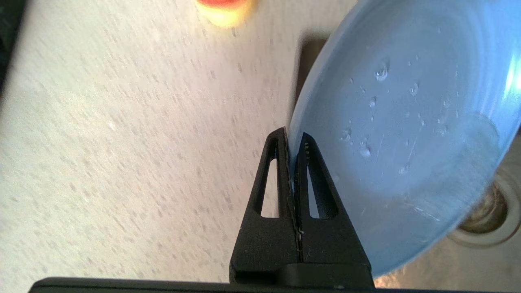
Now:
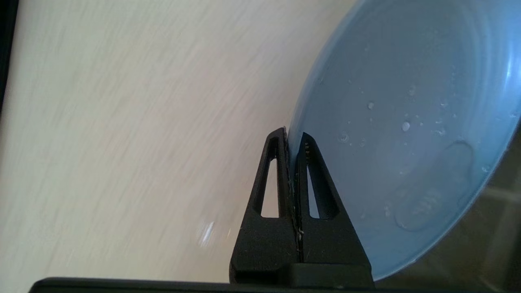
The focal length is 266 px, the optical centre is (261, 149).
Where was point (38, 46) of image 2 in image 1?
[1, 175]
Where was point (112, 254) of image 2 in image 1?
out of view
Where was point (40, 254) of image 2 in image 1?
out of view
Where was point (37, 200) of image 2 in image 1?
out of view
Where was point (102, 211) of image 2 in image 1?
out of view
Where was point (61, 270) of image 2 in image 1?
out of view
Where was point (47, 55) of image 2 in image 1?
[5, 182]
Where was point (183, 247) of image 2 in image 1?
out of view
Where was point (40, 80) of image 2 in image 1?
out of view
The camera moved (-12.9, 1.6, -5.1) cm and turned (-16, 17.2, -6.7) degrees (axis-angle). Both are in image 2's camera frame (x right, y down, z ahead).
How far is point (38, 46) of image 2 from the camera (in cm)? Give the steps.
Same point in image 1: (1, 175)
Lens distortion: small
Without the rotation = (1, 175) rotated by (16, -17.2, 6.7) degrees = (-244, 39)
Disparity in x = -244 − 38 = -282 px
Pixels from centre = -244 − 261 = -505 px
Depth = (focal length × move right − pixels from centre × move ahead) / disparity = (266 × (-12.9) − (-505) × (-5.1)) / (-282) = (-3431.4 − 2575.5) / (-282) = -6006.9 / (-282) = 21.3 cm
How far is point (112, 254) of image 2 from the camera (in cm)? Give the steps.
Same point in image 1: out of view, so can't triangulate
Depth ≈ 23.4 cm
